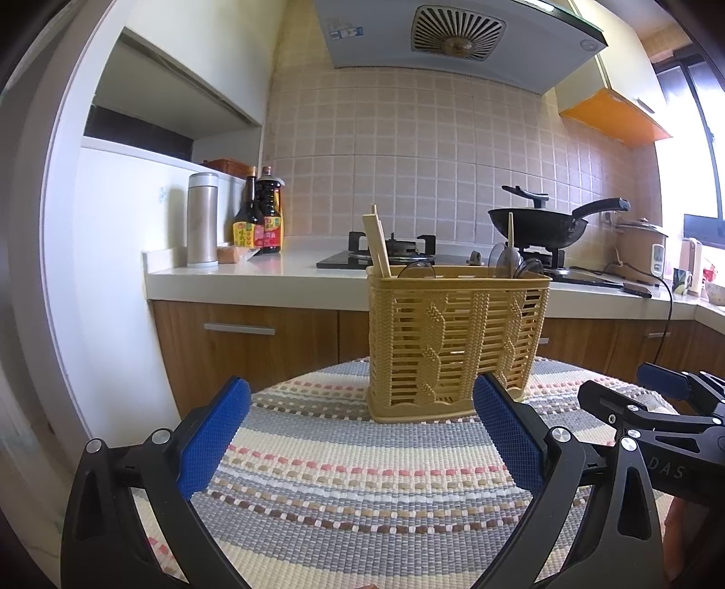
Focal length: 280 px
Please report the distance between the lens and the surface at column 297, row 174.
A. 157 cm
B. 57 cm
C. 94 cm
C

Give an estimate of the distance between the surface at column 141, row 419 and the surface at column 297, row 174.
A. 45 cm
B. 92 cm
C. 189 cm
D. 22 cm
B

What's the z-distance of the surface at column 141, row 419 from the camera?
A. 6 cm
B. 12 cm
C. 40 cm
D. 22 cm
C

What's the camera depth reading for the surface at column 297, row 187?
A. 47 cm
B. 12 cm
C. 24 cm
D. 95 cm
D

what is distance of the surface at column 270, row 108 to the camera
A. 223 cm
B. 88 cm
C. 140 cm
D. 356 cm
B

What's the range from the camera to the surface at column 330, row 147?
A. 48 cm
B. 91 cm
B

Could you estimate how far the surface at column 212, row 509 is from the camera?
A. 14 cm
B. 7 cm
A

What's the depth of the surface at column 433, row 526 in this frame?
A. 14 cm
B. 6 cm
A

